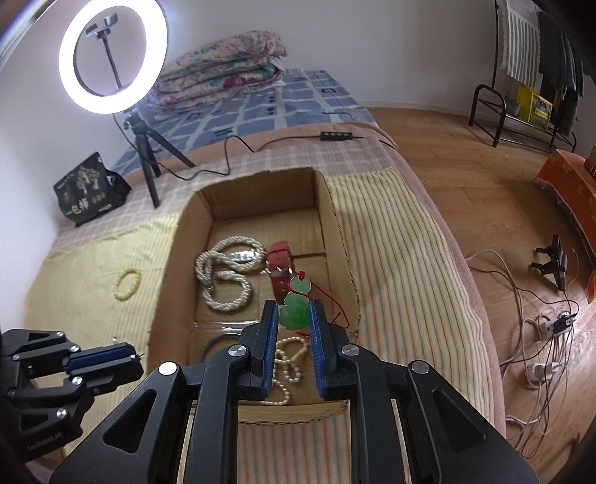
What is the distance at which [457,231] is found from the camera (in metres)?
0.64

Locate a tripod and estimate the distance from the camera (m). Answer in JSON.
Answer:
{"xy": [144, 147], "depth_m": 0.350}

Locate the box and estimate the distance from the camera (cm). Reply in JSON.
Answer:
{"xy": [186, 238], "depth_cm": 25.3}

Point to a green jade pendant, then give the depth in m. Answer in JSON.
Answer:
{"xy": [295, 311], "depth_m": 0.123}

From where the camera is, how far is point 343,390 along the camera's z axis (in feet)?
0.22

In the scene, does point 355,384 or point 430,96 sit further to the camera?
point 430,96

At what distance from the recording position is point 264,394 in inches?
2.64

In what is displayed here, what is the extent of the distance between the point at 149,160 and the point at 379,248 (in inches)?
17.24

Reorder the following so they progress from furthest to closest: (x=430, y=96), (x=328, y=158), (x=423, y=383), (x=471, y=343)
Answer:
(x=430, y=96), (x=328, y=158), (x=471, y=343), (x=423, y=383)

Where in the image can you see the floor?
[540, 328]

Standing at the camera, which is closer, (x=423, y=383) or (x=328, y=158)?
(x=423, y=383)

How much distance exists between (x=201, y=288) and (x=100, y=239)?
0.33 metres

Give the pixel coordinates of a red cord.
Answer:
(328, 294)

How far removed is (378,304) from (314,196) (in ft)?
0.52

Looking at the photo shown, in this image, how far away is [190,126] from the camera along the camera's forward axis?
2.345 ft

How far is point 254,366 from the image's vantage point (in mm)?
74

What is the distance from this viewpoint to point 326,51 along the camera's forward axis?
1.06 meters

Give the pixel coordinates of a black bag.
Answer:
(89, 186)

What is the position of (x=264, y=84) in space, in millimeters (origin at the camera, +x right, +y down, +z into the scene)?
(-138, -775, 886)

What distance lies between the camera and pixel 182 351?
7.82 inches

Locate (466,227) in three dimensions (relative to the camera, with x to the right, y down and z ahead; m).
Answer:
(0.617, -0.073, 0.647)

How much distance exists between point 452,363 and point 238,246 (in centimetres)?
28.0

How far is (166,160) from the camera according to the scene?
0.52 metres
